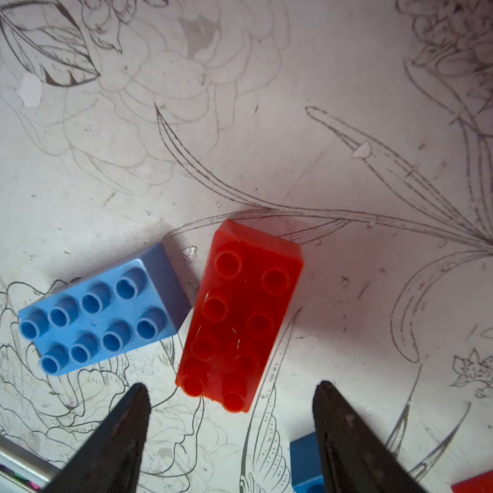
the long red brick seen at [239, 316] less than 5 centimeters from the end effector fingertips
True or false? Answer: True.
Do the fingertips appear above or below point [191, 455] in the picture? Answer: Above.
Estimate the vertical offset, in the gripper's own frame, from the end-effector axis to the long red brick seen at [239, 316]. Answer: Up 2.1 centimeters.
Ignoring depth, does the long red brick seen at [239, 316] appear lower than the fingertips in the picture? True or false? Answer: False.
